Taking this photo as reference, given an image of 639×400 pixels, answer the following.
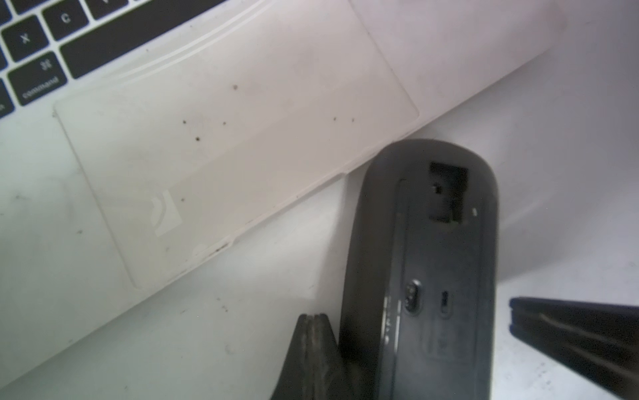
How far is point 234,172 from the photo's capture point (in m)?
0.096

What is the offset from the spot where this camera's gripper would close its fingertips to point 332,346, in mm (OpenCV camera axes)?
(5, -4, -21)

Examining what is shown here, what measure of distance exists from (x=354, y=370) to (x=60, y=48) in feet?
0.568

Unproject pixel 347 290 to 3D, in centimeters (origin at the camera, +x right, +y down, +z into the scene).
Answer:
(1.2, 3.4, 8.9)

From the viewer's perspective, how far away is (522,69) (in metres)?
0.112

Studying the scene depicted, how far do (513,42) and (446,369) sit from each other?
13.5cm

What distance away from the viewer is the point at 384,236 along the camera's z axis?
0.260ft

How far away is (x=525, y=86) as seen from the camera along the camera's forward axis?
11.2 centimetres

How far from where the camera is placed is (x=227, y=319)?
0.318 ft

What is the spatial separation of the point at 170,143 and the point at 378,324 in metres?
0.105

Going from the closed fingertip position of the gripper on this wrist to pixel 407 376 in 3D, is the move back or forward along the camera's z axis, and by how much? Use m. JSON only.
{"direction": "back", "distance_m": 0.022}

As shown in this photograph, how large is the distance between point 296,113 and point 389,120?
0.135 feet

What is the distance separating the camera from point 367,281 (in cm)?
8.0

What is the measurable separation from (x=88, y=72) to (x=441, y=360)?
0.176 meters

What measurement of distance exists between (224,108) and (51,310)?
10.2 cm

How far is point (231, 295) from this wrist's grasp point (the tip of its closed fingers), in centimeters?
3.9

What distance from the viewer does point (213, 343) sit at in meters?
0.096

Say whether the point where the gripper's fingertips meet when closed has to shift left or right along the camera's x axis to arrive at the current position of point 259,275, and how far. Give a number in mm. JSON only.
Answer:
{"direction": "left", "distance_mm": 25}

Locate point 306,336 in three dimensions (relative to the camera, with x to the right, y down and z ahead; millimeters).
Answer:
(-3, 46, 80)

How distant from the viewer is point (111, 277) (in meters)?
0.091

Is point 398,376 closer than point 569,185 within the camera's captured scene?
Yes

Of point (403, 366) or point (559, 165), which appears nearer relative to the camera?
point (403, 366)

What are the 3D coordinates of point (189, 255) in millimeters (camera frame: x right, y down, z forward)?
(-52, 23, 92)

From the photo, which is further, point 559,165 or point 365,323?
point 559,165

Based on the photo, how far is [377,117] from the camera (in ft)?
0.327
